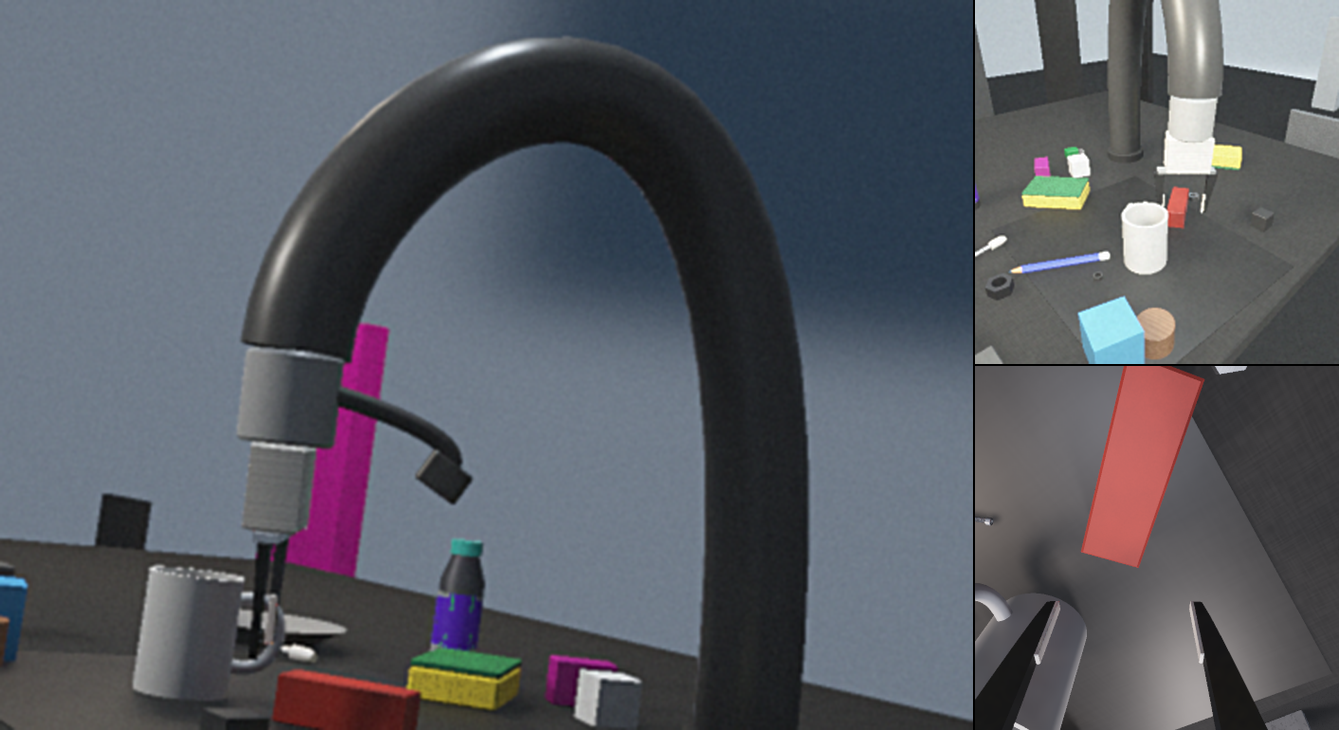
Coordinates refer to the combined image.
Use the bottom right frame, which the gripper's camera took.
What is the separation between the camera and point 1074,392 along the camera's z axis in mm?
144

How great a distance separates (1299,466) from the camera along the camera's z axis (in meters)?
0.161

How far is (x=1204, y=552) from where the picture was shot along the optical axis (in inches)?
7.34

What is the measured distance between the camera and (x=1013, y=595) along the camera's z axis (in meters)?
0.204

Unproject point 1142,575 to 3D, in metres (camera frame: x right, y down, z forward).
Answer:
(-0.010, 0.018, 0.195)

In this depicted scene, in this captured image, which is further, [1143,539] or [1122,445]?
[1143,539]

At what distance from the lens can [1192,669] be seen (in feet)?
0.782

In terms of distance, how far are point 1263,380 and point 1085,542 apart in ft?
0.380

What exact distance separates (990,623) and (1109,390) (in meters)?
0.155

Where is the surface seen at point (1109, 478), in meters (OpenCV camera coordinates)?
(-0.021, -0.031, 0.132)

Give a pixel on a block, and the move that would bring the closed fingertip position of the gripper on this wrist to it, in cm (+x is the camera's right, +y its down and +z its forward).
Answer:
(1139, 459), offset (0.9, -6.7, -2.4)

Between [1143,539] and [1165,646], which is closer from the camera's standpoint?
[1143,539]

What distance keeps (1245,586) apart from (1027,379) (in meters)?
0.171

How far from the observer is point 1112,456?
0.127m

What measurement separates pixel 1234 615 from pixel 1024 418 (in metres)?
0.177

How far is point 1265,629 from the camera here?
21.7 cm

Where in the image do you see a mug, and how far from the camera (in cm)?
[991, 652], 15.8 cm

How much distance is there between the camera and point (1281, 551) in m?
0.187

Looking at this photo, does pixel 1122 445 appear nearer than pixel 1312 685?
Yes
